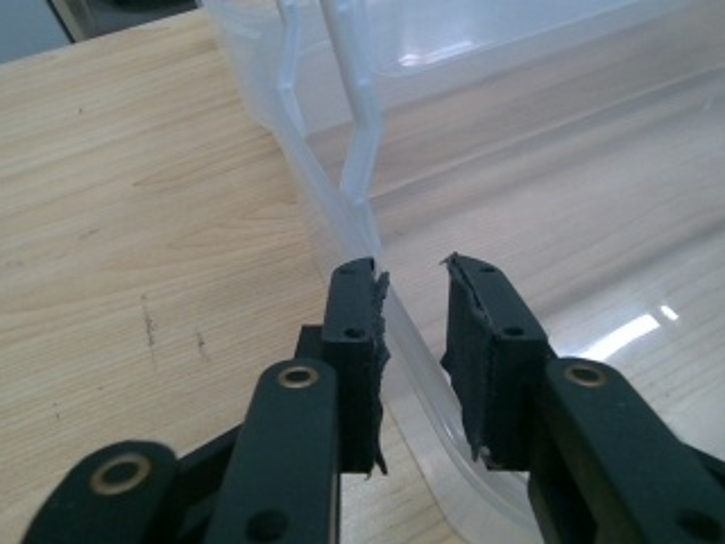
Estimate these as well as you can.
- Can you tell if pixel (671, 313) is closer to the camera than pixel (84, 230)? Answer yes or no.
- yes
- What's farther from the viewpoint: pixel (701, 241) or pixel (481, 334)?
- pixel (701, 241)
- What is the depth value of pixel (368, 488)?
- 7.1 in
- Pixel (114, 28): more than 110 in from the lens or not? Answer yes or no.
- no
